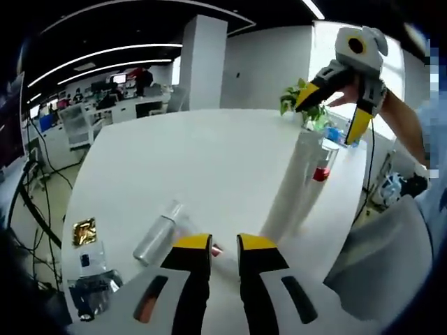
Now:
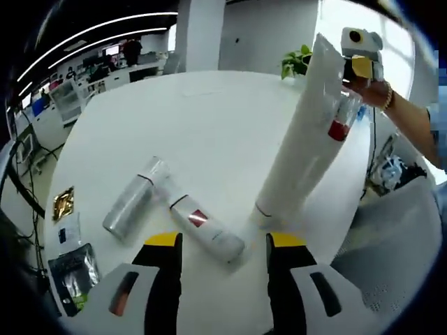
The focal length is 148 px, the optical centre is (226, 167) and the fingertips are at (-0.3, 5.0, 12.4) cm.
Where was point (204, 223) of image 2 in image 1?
[220, 253]
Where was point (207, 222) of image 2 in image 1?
[222, 252]
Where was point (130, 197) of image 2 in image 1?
[157, 233]
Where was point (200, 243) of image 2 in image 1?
[217, 268]
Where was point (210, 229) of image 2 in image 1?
[224, 258]
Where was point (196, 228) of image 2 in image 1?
[214, 257]
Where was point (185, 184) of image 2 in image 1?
[200, 223]
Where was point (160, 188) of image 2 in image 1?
[181, 226]
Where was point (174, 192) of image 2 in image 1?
[193, 230]
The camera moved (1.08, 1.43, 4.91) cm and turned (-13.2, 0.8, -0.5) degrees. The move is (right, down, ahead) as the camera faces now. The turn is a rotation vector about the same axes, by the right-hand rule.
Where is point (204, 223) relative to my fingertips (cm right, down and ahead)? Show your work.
In image 1: (220, 253)
Lens distortion: significant, but it mostly cancels in the depth
Without the rotation = (220, 253) rotated by (13.2, -0.8, 0.5) degrees = (218, 212)
Parallax in x = 218 - 204 = 14 px
Pixels from centre = 218 - 226 = -8 px
Depth = (focal length * move right - pixels from centre * move ahead) / parallax = (148 * 1.08 - (-8) * 4.91) / 14 = (159.84 - (-39.28)) / 14 = 199.12 / 14 = 14.2 cm
Right of the camera ~ -2.2 cm
Down from the camera ~ 5.7 cm
Offset = (right, down, depth) - fingertips = (-2.2, 5.7, 14.2) - (-0.3, 5.0, 12.4) = (-1.9, 0.7, 1.8) cm
Between the fingers? no
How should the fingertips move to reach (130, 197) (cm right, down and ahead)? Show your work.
In image 1: (157, 233)
Lens distortion: too large to triangulate
Estimated depth ~ 14.1 cm
Right of the camera ~ -11.0 cm
Down from the camera ~ 3.5 cm
Offset = (right, down, depth) - fingertips = (-11.0, 3.5, 14.1) - (-0.3, 5.0, 12.4) = (-10.7, -1.5, 1.7) cm
Between the fingers? no
